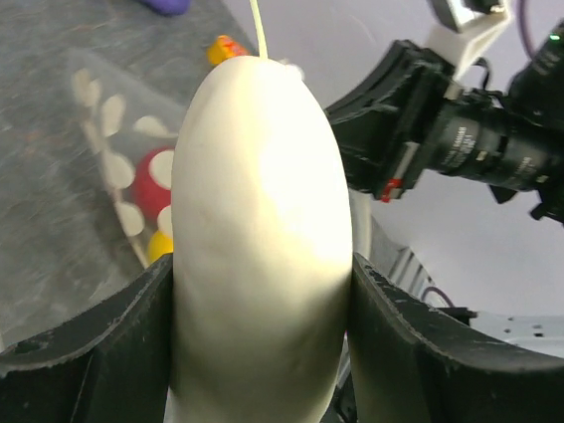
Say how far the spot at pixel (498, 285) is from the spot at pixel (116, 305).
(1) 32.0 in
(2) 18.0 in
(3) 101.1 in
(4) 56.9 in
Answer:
1
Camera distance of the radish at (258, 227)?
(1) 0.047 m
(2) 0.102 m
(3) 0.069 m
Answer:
2
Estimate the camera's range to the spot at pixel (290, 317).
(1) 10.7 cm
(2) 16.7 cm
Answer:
1
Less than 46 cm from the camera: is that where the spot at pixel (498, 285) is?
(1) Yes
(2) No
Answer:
2
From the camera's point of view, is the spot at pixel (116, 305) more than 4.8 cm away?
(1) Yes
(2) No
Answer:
1
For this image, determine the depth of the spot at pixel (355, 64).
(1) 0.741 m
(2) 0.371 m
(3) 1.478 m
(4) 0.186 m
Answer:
1
